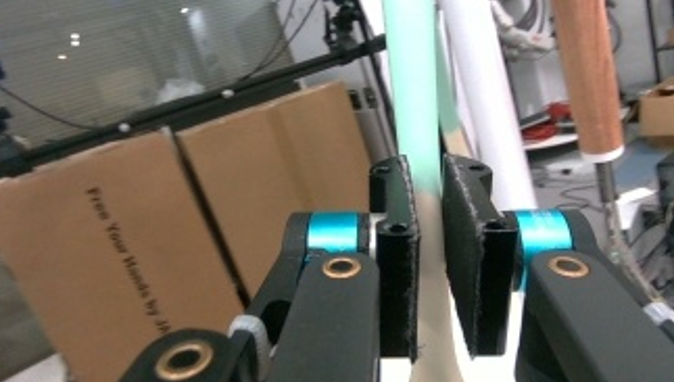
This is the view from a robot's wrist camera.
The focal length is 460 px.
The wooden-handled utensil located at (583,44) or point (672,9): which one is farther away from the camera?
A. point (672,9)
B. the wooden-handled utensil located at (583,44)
A. point (672,9)
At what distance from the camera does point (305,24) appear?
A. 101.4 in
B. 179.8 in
A. 101.4 in
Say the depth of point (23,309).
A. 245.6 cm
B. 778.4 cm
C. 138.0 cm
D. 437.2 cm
A. 245.6 cm
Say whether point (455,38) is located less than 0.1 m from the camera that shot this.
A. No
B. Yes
A. No
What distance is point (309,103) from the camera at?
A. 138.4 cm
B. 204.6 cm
B. 204.6 cm
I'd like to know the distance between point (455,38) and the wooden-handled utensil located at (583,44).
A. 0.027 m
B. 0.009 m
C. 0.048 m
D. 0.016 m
C. 0.048 m
